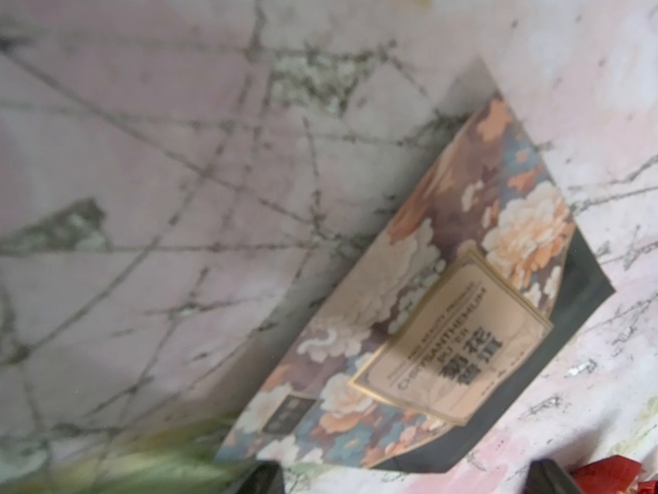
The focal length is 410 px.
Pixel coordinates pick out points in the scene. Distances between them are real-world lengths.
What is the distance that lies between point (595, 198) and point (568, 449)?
0.422ft

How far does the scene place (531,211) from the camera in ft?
0.28

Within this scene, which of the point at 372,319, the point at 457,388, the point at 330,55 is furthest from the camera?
the point at 457,388

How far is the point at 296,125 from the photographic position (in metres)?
0.06

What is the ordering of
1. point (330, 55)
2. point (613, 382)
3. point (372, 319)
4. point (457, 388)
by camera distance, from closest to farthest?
point (330, 55) < point (372, 319) < point (457, 388) < point (613, 382)

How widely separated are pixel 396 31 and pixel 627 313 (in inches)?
5.05

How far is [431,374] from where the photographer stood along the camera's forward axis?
96 millimetres

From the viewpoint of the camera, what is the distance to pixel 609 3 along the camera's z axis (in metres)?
0.07

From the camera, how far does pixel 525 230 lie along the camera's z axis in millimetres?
86

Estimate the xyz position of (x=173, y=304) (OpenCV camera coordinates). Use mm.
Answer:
(-23, 8, 71)

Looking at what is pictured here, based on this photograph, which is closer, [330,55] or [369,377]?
[330,55]

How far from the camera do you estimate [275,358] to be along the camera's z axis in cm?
8.2

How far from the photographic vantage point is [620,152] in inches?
3.51

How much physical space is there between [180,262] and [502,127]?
0.06 m

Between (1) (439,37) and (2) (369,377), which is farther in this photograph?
(2) (369,377)

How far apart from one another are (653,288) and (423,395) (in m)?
0.10

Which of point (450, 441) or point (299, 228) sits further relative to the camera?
point (450, 441)

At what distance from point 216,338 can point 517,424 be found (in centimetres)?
11.4

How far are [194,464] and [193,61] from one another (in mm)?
71

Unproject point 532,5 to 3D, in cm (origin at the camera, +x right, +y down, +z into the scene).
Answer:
(3.4, -3.8, 6.5)

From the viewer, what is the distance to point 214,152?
61mm

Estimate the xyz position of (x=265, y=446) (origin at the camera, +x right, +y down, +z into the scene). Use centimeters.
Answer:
(-1.3, 4.0, 9.3)

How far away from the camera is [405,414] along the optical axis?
0.329 feet
